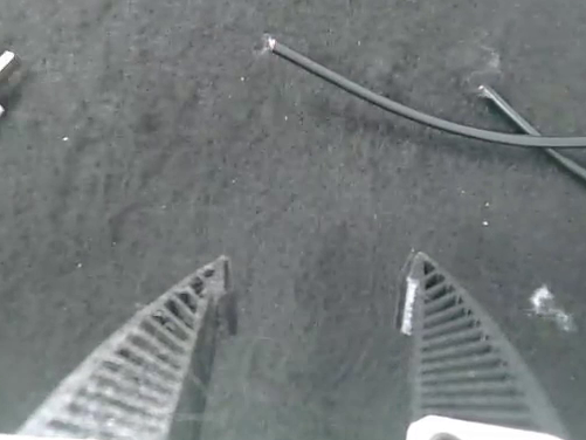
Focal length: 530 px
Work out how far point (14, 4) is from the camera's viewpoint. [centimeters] 18
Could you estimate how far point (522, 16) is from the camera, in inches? 6
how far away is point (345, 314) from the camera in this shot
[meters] 0.15
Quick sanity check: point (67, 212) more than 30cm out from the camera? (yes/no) No.
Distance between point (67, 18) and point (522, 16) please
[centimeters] 15
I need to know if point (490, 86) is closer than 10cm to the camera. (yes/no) No.
